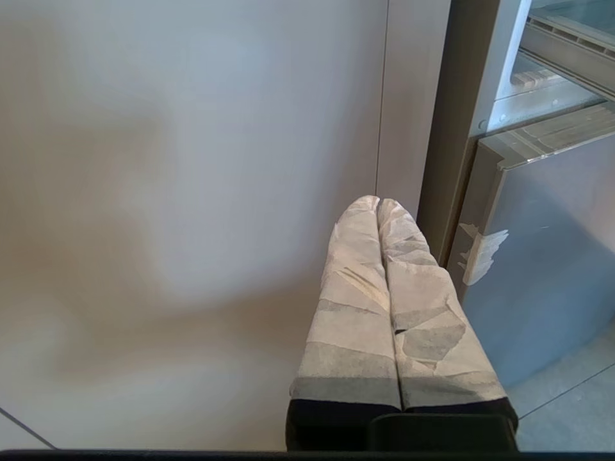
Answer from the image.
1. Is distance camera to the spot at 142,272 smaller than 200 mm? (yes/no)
no
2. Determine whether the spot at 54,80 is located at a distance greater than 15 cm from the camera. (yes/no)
yes
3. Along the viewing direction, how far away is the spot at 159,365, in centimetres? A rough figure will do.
Approximately 51 cm.
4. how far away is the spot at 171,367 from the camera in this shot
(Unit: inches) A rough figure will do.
That's 21 in.
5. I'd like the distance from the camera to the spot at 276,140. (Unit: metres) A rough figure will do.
That's 0.38 m.
